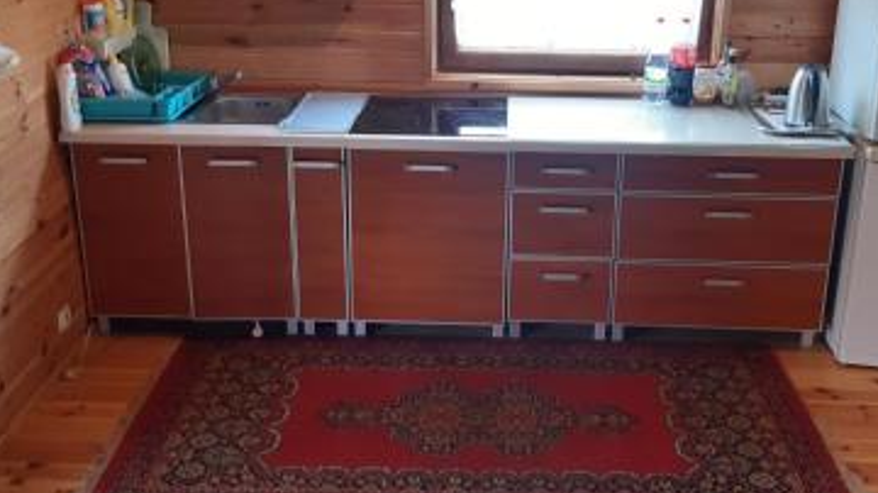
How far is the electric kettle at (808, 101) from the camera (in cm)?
327.3
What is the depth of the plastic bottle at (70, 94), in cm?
314.3
